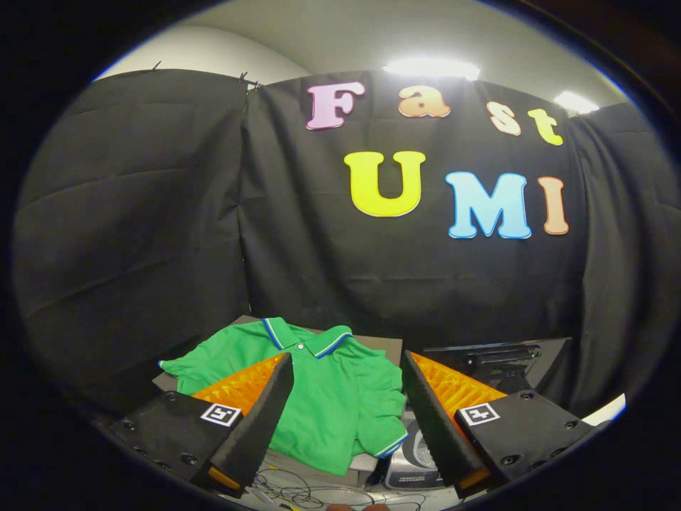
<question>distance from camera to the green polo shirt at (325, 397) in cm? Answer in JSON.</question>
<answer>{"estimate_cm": 25.4}</answer>
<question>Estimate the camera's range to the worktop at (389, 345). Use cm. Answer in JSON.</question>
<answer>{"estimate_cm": 39.5}</answer>
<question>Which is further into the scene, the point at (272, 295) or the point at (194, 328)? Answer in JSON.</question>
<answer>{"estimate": "point at (272, 295)"}</answer>
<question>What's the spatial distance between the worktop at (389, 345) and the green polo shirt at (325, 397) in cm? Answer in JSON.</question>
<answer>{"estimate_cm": 18.2}</answer>
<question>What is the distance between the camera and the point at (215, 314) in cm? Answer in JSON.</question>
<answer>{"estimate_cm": 85.1}</answer>
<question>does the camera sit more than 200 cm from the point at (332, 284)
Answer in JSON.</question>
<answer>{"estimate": false}</answer>
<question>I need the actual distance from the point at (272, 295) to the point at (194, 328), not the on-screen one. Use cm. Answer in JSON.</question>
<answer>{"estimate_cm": 39.4}</answer>
